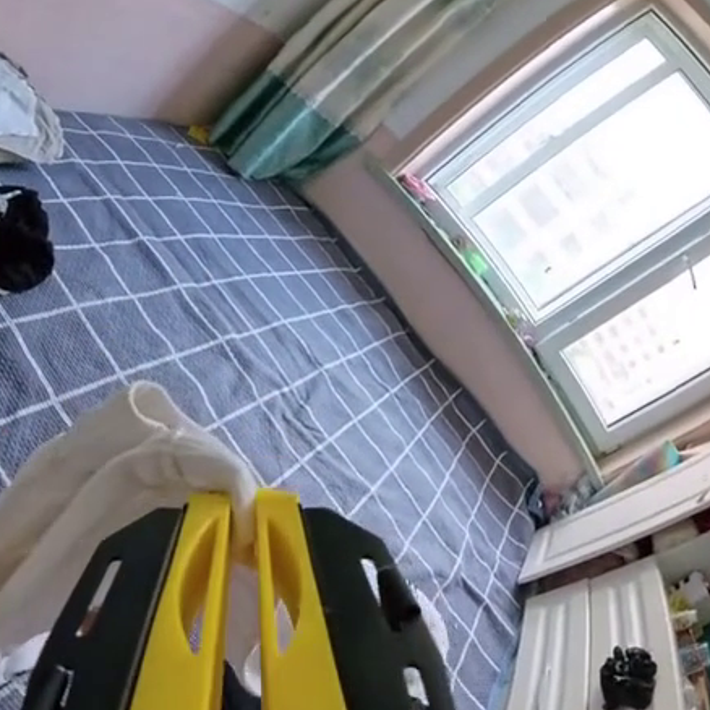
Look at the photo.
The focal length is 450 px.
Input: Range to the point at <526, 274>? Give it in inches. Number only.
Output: 96.4
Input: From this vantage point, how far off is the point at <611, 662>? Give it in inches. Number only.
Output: 40.4
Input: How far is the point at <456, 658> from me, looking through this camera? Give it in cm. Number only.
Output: 113.1
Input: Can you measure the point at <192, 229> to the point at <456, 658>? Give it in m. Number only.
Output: 1.638
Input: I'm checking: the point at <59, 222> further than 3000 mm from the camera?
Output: No.
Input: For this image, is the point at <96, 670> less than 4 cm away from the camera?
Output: No.
